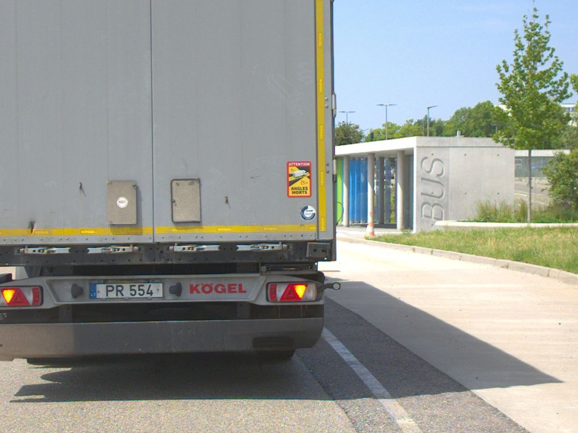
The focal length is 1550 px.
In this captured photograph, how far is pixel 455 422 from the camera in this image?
10.2m

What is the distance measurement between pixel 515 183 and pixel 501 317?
3225cm

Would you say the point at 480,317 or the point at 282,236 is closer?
the point at 282,236

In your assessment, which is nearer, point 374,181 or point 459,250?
point 459,250

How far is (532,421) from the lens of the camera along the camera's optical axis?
10.2 metres

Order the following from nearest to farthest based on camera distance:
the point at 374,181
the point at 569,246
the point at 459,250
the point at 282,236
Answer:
the point at 282,236
the point at 569,246
the point at 459,250
the point at 374,181

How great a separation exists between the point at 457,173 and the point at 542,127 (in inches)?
283

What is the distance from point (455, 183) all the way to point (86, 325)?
39.1 meters

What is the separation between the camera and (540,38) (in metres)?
43.3

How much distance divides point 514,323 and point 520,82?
87.4 feet

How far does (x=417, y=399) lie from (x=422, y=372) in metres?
1.58

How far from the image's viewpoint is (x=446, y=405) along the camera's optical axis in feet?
35.8

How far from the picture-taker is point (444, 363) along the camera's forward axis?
44.6 feet

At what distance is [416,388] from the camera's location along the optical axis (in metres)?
11.8

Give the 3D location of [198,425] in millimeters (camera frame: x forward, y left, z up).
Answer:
(9939, 584, -1337)

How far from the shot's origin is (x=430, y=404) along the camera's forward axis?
36.1 ft

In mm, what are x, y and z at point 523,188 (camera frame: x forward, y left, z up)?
(50205, -7542, 893)

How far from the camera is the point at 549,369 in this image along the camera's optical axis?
13175mm

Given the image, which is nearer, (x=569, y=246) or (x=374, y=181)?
(x=569, y=246)

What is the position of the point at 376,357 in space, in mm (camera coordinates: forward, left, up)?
(13945, -789, -1256)

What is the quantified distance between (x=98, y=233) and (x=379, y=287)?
1378 centimetres

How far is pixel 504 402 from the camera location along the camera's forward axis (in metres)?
11.2

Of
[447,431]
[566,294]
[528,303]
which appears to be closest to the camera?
[447,431]
